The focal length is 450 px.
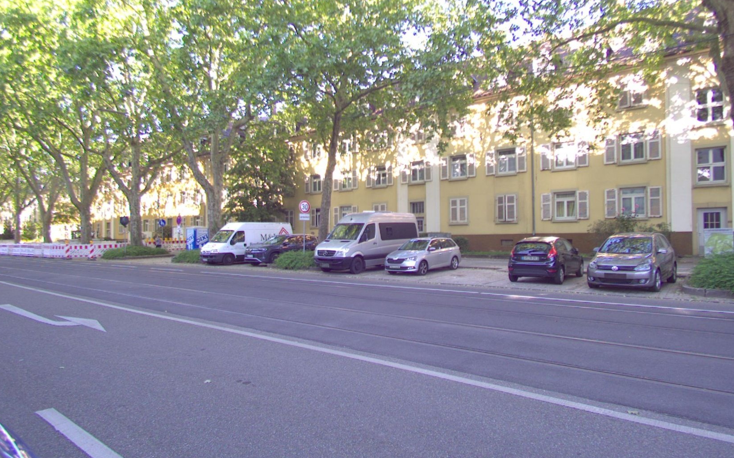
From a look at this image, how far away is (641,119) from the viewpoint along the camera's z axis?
77.2 ft

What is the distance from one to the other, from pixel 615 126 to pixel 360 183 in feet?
59.8

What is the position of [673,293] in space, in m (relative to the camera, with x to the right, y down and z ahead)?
(7.99, 1.63, 11.59)

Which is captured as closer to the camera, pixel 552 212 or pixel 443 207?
pixel 552 212

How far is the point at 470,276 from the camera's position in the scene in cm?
1753

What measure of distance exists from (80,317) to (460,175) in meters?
25.6

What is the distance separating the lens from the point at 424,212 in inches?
1250

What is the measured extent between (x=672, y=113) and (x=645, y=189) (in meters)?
3.86

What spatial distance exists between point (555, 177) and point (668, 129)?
5906 millimetres

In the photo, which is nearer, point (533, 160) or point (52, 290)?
point (52, 290)

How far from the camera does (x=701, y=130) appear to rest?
21815mm

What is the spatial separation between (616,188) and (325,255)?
16625mm

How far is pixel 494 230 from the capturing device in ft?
93.7

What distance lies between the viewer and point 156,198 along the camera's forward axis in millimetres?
55597

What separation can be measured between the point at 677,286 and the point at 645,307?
576 centimetres

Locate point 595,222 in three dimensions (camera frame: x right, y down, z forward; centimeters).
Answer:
(1278, -35, 2490)

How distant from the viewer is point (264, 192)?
37962 millimetres

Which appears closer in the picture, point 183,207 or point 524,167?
point 524,167

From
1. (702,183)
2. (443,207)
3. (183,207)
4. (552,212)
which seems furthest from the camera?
(183,207)

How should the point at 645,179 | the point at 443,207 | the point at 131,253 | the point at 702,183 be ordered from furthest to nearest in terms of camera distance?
the point at 131,253 → the point at 443,207 → the point at 645,179 → the point at 702,183

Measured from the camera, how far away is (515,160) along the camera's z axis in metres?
27.9

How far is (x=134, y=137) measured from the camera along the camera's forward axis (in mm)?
34544

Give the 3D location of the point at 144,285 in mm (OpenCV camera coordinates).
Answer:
(-6906, 1718, 13887)
